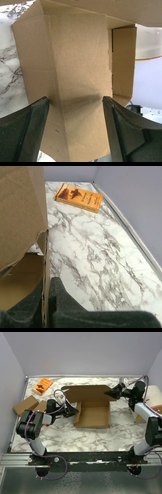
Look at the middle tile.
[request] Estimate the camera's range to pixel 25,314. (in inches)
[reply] 2.7in
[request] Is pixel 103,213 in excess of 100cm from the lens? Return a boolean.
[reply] False
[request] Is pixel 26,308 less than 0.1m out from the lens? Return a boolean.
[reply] True
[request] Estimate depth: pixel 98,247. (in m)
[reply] 0.557m
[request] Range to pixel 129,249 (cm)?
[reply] 58.7cm
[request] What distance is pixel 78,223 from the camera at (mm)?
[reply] 621mm
